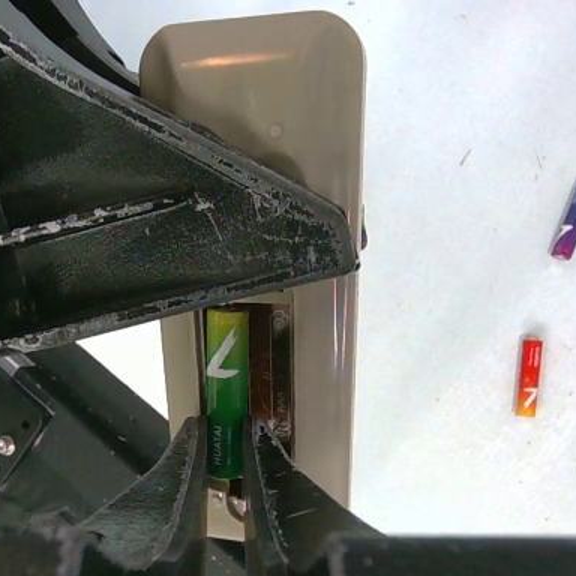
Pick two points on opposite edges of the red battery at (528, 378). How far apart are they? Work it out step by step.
Actual span ≈ 4.3 cm
Edges: (524, 416), (533, 339)
Span in pixels = √((533 - 524)² + (416 - 339)²) = 78 px
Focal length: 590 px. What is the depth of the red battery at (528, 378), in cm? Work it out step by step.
Distance = focal length × actual span / span in pixels = 590 × 4.3 / 78 = 32.5 cm
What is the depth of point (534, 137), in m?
0.324
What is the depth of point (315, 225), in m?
0.118
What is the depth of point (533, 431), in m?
0.329
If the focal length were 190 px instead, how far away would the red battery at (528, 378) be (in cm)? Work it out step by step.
Distance = focal length × actual span / span in pixels = 190 × 4.3 / 78 = 10.5 cm
